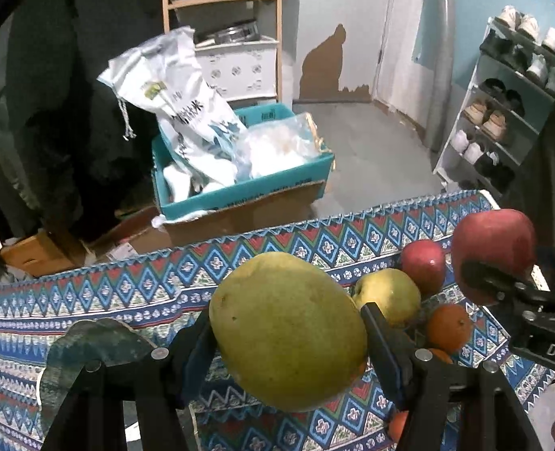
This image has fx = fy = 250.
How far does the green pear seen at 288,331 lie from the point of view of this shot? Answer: 3.0 inches
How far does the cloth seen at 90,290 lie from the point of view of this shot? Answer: 10.5 inches
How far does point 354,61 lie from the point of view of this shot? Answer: 53.0 inches
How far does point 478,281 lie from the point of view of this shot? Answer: 4.3 inches
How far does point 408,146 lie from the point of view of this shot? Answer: 48.6 inches
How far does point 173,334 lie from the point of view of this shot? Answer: 9.6 inches
